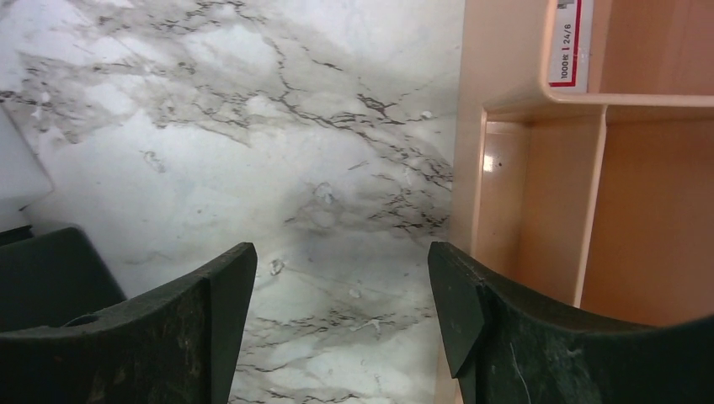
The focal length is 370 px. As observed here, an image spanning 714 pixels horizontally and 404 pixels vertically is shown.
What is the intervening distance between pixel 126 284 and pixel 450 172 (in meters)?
0.18

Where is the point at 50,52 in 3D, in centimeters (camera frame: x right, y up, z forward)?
(-14.7, 7.2, 17.1)

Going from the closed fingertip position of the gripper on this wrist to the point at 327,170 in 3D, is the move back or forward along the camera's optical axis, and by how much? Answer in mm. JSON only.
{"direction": "forward", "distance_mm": 25}

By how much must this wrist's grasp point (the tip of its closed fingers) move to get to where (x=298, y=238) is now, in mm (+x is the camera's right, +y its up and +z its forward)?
(-24, 1, 32)

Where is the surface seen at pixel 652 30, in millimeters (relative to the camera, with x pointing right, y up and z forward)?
(117, 69, 144)

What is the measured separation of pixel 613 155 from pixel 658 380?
14.3 cm

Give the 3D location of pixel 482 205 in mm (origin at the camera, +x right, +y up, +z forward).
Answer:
(58, -1, 172)

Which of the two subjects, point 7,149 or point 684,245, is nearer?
point 684,245

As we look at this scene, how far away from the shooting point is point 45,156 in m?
0.18

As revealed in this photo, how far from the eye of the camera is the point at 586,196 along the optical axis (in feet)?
0.45

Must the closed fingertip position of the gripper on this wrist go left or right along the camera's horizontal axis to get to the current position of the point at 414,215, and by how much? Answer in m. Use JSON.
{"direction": "right", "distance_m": 0.033}

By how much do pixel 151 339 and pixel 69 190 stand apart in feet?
0.51

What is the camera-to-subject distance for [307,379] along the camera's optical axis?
19.5 cm

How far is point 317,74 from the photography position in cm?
16.7

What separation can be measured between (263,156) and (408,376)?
136mm

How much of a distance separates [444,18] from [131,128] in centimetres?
15.5

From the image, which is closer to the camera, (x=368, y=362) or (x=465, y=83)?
(x=465, y=83)

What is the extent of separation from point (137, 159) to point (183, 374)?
0.13m

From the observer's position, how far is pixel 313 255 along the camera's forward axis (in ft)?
0.60

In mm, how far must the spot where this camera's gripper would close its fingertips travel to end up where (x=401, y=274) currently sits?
46

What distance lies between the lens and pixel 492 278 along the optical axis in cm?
10.2

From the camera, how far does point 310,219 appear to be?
0.18 meters

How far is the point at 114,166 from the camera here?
7.06 inches

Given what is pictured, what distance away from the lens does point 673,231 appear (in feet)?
0.45
